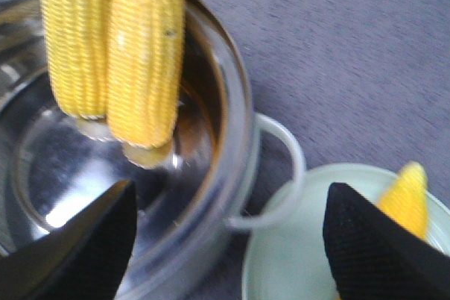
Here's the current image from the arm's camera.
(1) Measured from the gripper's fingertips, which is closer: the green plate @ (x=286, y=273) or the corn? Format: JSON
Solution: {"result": "corn"}
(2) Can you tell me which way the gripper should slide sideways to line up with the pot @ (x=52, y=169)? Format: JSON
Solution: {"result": "left"}
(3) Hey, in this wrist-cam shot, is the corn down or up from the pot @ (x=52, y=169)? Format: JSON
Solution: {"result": "up"}
